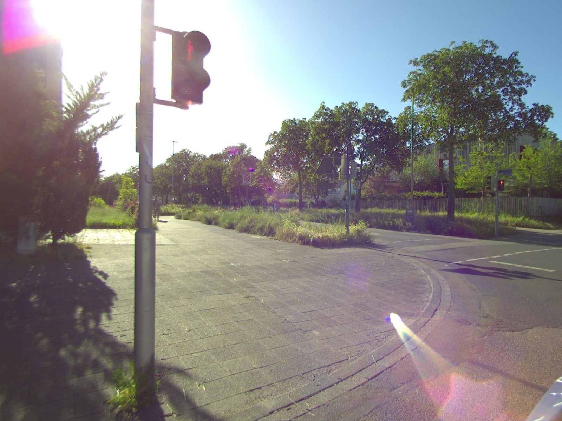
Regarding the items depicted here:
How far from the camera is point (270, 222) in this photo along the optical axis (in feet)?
48.8

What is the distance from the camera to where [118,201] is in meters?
21.4

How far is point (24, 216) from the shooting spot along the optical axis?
7696 mm

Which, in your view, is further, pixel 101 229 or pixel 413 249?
pixel 101 229

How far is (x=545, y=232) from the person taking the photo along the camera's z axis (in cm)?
1911

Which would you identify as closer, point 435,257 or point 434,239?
point 435,257

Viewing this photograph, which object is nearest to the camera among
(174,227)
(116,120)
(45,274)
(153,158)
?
(153,158)

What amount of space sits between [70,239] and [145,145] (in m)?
8.08

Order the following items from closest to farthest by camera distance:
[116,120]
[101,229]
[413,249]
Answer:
[116,120] → [413,249] → [101,229]

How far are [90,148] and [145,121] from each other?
7.71 metres

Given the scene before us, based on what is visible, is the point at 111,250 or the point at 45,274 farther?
the point at 111,250

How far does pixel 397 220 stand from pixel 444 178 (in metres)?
14.2

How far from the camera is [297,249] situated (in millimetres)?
10468

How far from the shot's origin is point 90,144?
9257 millimetres

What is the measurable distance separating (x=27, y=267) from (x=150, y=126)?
5.85 m

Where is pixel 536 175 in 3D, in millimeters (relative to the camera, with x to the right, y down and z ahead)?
(21736, -2816, 29194)

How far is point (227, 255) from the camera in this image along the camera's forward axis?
9.03m

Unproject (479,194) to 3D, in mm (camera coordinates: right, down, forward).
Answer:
(19898, -1491, 34493)

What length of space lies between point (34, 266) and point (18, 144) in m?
3.48

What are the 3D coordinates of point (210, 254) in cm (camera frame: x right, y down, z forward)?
(-183, 110, 909)

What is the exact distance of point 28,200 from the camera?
8647 millimetres

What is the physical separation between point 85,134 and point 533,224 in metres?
26.8

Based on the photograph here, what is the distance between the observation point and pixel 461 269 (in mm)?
7932
